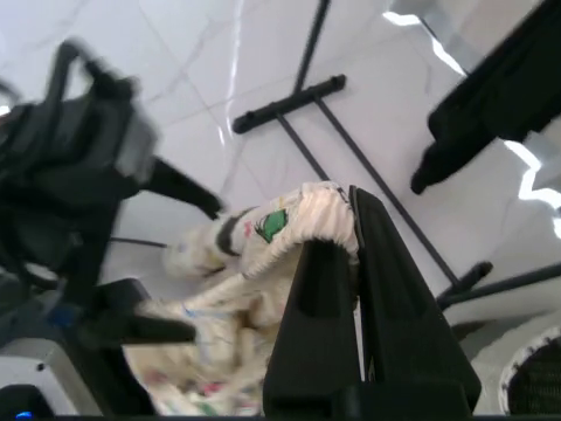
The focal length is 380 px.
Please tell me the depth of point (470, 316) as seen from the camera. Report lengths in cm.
97.1

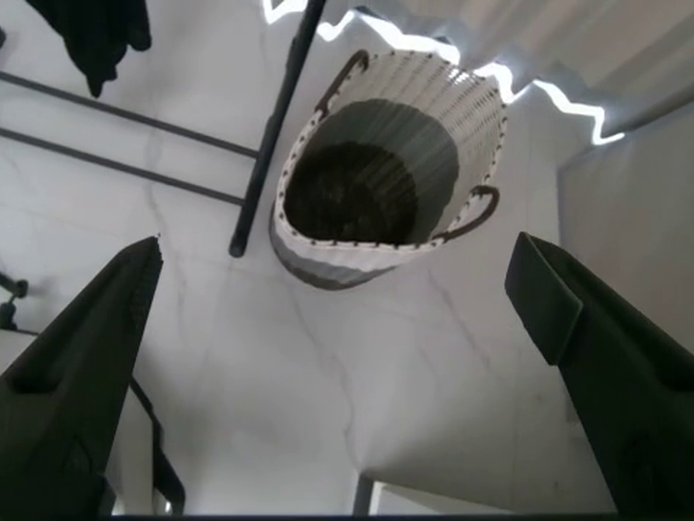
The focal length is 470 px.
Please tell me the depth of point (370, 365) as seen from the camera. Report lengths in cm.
113.9

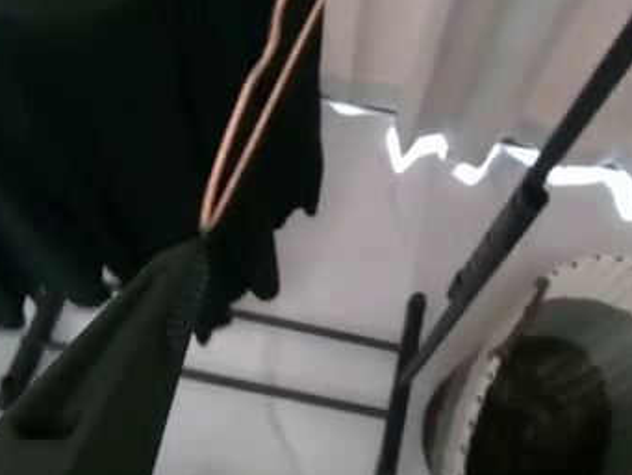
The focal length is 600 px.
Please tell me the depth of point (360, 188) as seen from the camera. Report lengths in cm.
137.7

